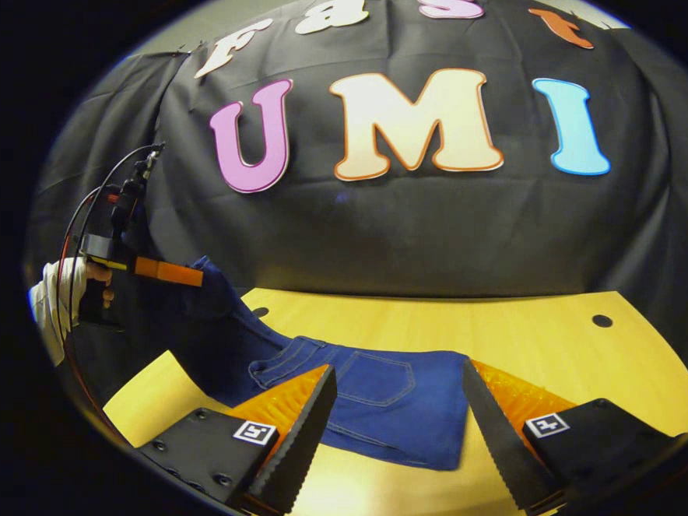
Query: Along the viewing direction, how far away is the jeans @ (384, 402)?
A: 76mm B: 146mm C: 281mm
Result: C
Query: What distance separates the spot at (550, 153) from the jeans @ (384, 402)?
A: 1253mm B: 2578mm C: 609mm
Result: C
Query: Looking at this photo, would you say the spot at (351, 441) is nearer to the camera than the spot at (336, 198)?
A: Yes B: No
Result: A
